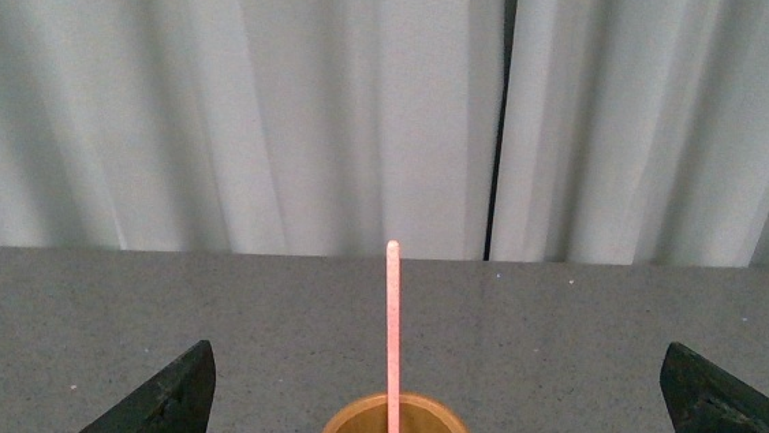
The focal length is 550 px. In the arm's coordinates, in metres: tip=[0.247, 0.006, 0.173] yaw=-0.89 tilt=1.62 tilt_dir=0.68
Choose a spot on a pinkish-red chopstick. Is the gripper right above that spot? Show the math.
Pinkish-red chopstick: pixel (392, 252)
Going straight down, the gripper lands: below the image
Error right in the image: about -0.005 m
Error up in the image: about 0.177 m
Image right, in the arm's axes = (cos(yaw), sin(yaw)) = (cos(-0.89), sin(-0.89)) = (0.629, -0.777)
Image up, in the arm's axes = (-sin(yaw), cos(yaw)) = (0.777, 0.629)
Move = error right * image right + error up * image up = -0.005 * (0.629, -0.777) + 0.177 * (0.777, 0.629) = (0.134, 0.115) m
Target = tip + move = (0.247, 0.006) + (0.134, 0.115) = (0.381, 0.121) m
Length of the move = sqrt(0.134^2 + 0.115^2) = 0.177 m
Lined up (within 0.02 m)? 0.177 >= 0.02, so no
